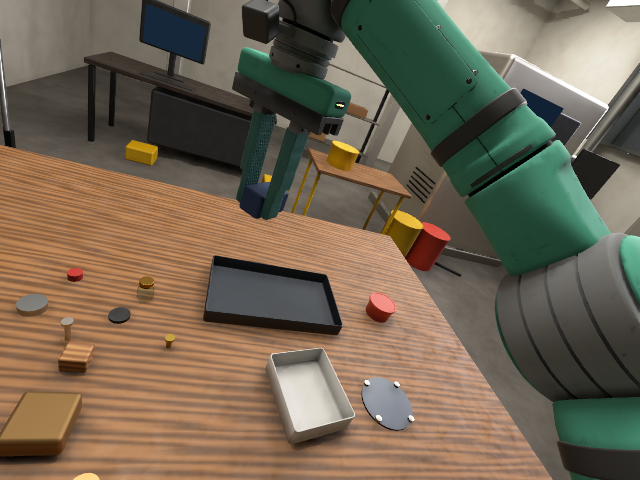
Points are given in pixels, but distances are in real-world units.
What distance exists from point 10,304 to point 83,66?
254.45 inches

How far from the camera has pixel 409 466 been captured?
761 millimetres

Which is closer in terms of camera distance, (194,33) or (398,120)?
(194,33)

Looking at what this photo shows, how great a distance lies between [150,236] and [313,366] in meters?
0.712

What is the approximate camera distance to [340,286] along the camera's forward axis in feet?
4.177

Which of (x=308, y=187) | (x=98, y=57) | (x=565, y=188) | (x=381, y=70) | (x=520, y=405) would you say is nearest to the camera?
(x=565, y=188)

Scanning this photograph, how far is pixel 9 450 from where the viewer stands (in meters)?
0.522

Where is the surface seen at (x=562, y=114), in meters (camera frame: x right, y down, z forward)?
(2.498, -1.293, 3.328)

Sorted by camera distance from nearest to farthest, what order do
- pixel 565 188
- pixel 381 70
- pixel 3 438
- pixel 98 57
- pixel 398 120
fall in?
pixel 565 188 → pixel 381 70 → pixel 3 438 → pixel 98 57 → pixel 398 120

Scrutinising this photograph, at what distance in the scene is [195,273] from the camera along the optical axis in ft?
3.437

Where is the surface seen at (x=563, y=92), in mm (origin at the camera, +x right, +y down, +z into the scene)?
(2432, -1473, 3227)

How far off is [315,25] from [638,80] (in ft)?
21.038

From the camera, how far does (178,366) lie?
0.766 metres

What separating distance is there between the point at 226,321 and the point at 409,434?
569 mm

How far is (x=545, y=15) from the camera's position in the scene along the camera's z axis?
6.543m

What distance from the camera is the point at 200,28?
3208 millimetres

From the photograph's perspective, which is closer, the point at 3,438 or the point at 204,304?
the point at 3,438

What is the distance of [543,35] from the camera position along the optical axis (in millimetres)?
6587

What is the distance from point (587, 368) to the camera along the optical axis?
19.7 cm

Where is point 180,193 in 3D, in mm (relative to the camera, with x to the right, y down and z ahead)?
(-620, -207, 1436)

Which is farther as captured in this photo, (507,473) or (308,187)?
(308,187)

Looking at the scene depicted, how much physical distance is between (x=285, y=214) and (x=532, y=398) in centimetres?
231.4

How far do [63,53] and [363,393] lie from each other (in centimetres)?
630.0
